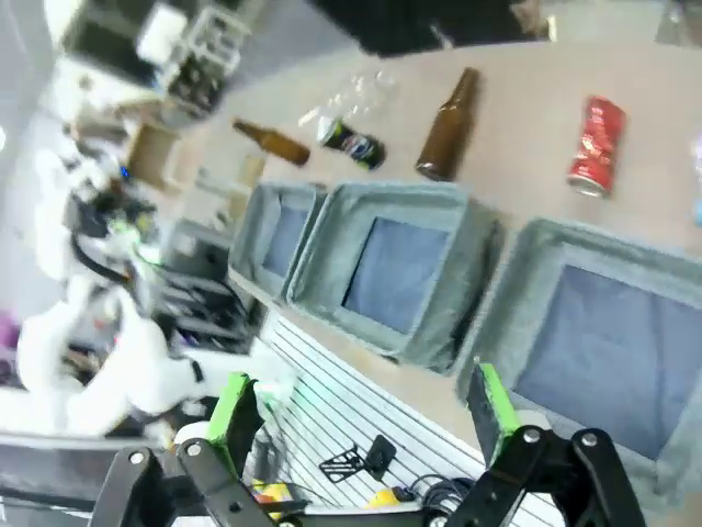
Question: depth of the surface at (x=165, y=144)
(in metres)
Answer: The picture puts the surface at (x=165, y=144) at a depth of 2.19 m.

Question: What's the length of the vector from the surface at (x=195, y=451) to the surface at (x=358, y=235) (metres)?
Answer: The actual distance between the surface at (x=195, y=451) and the surface at (x=358, y=235) is close to 0.60 m.

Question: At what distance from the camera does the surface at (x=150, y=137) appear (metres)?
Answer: Seen from the camera, the surface at (x=150, y=137) lies at a depth of 2.14 m.

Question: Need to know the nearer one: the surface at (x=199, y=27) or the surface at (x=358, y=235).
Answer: Looking at the surface at (x=199, y=27) and the surface at (x=358, y=235), what sits nearer the lens is the surface at (x=358, y=235).

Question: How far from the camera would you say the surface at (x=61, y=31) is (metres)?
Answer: The range from the camera to the surface at (x=61, y=31) is 3.11 m.

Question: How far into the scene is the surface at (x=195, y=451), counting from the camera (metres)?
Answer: The distance from the camera to the surface at (x=195, y=451) is 0.09 m.

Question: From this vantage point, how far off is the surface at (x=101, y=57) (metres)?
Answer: Looking through the camera, the surface at (x=101, y=57) is about 3.68 m away.

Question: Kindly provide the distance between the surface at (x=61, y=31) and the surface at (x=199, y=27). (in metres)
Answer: The 3D distance between the surface at (x=61, y=31) and the surface at (x=199, y=27) comes to 1.73 m.

